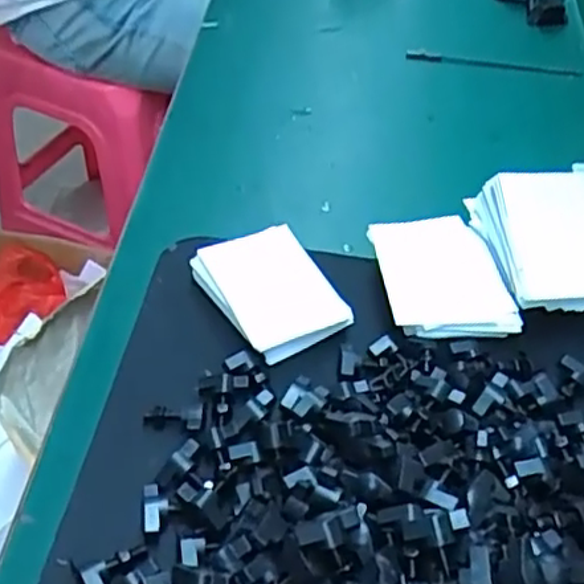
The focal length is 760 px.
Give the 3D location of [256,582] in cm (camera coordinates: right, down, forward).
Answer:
(-1.5, 11.9, 31.3)

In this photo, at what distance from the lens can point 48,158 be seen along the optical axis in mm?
1399

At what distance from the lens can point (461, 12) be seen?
0.721 m

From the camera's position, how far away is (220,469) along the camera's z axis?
0.365 m

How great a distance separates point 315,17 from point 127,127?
453mm

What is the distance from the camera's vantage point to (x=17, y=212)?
4.283ft

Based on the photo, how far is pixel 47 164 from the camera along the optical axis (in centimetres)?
141.7

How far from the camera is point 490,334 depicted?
43.1 cm

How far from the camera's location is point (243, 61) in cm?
62.9

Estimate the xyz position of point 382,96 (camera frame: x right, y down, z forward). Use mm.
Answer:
(72, -157, 612)

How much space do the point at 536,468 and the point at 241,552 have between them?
0.142 meters

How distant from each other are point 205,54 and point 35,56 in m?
0.519

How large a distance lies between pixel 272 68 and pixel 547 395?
35.5 cm

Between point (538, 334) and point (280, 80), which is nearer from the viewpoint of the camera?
point (538, 334)

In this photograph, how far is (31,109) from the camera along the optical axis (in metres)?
1.126

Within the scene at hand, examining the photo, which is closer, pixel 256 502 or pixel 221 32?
pixel 256 502

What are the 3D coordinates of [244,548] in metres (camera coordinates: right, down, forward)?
(-0.020, 0.108, 0.320)

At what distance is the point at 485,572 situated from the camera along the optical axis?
0.906 feet

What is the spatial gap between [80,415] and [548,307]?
0.265m

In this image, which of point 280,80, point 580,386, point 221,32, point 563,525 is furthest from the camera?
point 221,32

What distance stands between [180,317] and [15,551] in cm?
17.2

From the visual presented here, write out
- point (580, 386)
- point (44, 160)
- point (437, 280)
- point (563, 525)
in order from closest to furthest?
point (563, 525) < point (580, 386) < point (437, 280) < point (44, 160)

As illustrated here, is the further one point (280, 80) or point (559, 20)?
point (559, 20)
